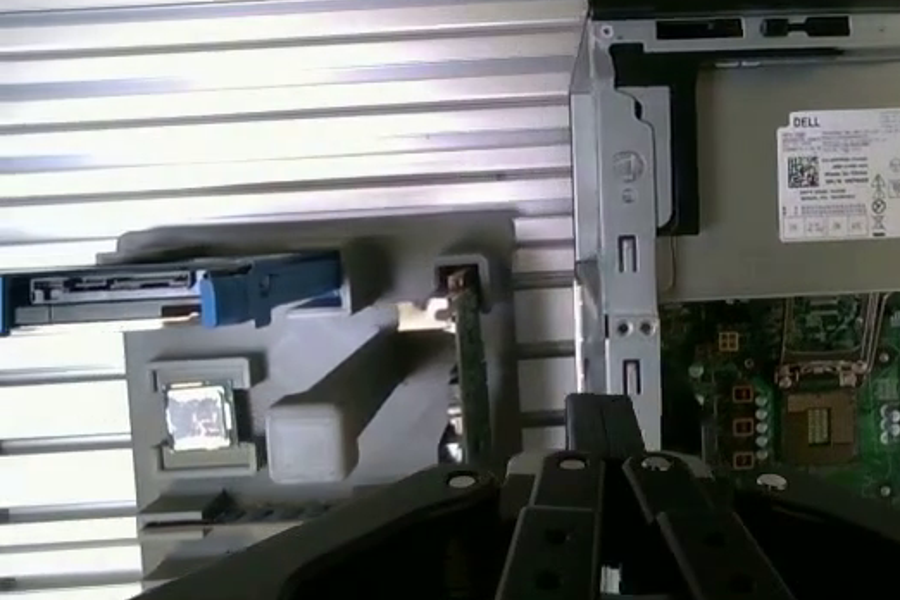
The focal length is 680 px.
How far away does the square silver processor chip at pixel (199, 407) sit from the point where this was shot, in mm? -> 363
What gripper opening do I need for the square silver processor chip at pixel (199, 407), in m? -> 0.036
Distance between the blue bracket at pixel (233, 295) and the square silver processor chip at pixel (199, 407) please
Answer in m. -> 0.179
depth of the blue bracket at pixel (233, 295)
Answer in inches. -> 8.8
